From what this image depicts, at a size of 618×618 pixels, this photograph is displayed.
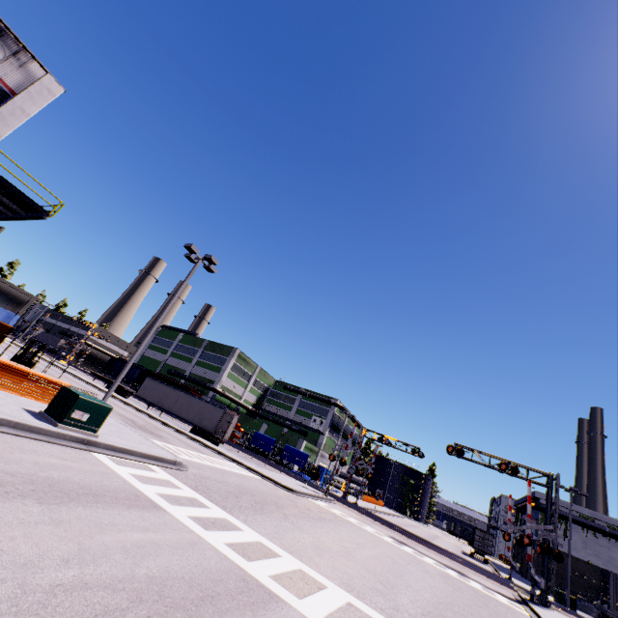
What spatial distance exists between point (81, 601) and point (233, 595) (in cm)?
264

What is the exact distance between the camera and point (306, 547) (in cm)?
1052

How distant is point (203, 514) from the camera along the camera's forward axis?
9008 mm

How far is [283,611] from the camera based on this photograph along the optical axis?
562 cm

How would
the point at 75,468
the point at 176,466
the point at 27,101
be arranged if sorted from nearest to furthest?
the point at 75,468 < the point at 176,466 < the point at 27,101

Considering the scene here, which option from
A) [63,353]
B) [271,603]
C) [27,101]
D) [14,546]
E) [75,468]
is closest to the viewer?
[14,546]

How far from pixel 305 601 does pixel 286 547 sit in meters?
3.34

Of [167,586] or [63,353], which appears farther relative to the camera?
[63,353]

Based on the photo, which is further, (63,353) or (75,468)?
(63,353)

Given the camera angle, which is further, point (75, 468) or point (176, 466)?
point (176, 466)

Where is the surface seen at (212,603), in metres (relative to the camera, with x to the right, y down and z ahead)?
(-1.52, 4.66, 4.90)

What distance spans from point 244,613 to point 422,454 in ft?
122

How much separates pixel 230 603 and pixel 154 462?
8.85 metres

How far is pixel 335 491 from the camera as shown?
1740 inches

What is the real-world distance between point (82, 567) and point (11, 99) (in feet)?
75.1

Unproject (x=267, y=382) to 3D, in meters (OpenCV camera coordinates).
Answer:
(-9.15, 16.47, 68.88)

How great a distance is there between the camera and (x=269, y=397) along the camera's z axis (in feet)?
226

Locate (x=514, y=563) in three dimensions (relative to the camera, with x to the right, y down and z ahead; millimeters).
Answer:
(20285, 25153, 30547)

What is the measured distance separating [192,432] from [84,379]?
61.1 feet

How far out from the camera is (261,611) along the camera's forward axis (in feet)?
17.3

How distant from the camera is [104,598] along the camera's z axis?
155 inches

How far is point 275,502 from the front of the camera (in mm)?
16188

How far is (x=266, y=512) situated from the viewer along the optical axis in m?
12.9
